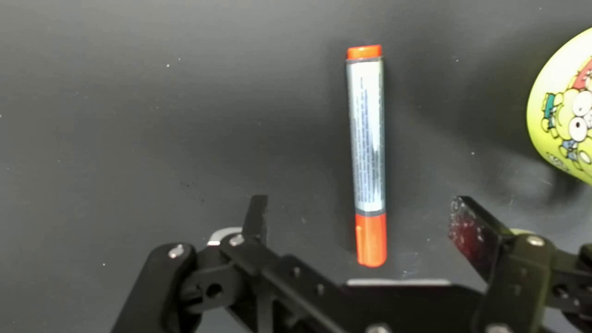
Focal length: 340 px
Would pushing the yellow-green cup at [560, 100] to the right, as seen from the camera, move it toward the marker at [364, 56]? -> No.
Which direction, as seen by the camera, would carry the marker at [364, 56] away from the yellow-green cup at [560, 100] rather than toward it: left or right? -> Left.
